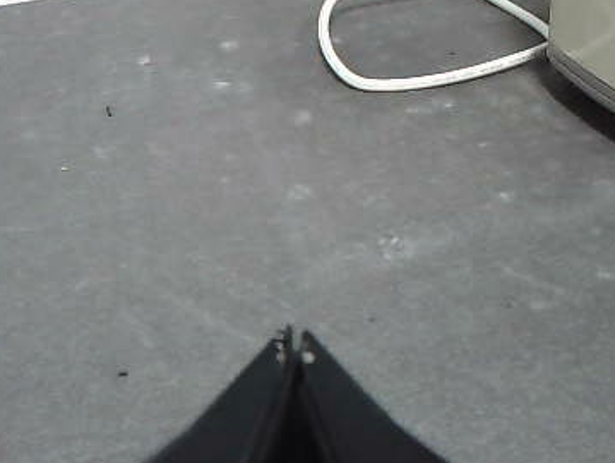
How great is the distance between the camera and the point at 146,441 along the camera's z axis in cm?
27.9

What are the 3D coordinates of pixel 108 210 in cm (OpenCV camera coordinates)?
(-10.4, -1.1, 40.7)

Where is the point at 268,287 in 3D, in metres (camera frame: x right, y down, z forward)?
(-0.017, 0.025, 0.344)

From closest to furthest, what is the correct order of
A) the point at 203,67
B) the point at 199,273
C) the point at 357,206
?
the point at 199,273 < the point at 357,206 < the point at 203,67

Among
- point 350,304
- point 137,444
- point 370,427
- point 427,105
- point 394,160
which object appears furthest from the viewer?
point 427,105

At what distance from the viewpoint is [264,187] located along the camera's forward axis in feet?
1.35

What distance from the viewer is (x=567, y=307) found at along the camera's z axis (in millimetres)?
315

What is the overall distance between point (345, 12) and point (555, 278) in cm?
35.4

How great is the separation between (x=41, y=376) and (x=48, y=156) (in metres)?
0.19

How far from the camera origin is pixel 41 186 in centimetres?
43.3

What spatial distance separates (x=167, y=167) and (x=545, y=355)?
0.24 metres

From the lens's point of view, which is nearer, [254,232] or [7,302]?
[7,302]

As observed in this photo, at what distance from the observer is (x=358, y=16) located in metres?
0.61

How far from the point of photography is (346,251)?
36.0 centimetres

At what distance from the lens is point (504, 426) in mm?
271

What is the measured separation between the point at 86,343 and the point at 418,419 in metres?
0.14

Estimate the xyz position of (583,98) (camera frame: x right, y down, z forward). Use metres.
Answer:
(0.163, -0.079, 0.460)

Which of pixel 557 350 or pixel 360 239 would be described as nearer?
pixel 557 350

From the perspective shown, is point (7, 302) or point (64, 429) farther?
point (7, 302)

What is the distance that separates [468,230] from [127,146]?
21.5 cm

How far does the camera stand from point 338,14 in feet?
2.03

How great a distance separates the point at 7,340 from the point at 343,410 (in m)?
0.27

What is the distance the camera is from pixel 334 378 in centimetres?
11.2
